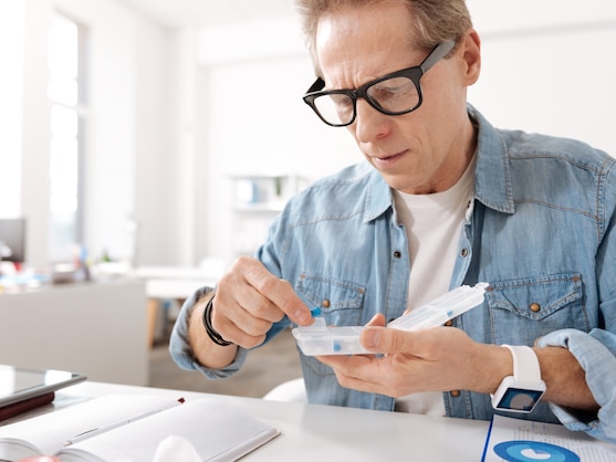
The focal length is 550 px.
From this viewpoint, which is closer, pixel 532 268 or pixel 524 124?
pixel 532 268

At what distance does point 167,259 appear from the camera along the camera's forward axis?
6381 millimetres

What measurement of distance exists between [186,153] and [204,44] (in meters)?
1.25

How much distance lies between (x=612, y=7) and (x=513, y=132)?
15.1 feet

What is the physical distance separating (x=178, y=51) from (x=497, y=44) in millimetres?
3505

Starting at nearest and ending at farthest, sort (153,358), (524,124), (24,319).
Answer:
(24,319), (153,358), (524,124)

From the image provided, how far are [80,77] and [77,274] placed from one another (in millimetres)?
3733

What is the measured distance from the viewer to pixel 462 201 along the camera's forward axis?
115 cm

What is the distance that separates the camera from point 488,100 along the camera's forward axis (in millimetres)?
5325

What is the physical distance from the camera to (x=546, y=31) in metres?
5.14

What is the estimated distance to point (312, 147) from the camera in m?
5.97

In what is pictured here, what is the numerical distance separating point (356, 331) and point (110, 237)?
5.55 meters

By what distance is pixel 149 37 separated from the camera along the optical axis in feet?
20.0

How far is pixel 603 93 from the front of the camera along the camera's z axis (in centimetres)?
495

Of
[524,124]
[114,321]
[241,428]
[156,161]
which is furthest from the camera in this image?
[156,161]

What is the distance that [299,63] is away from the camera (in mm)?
6049

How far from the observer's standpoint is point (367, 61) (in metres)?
0.94

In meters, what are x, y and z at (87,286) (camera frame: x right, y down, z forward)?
(-1.09, 0.28, 2.74)

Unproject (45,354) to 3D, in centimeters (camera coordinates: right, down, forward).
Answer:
(-115, 54, 241)

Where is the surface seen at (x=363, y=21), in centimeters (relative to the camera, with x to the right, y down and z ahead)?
(10, -36, 95)

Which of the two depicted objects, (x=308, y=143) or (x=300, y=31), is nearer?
(x=300, y=31)

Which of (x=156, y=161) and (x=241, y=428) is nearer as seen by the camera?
(x=241, y=428)

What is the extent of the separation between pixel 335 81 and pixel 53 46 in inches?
202
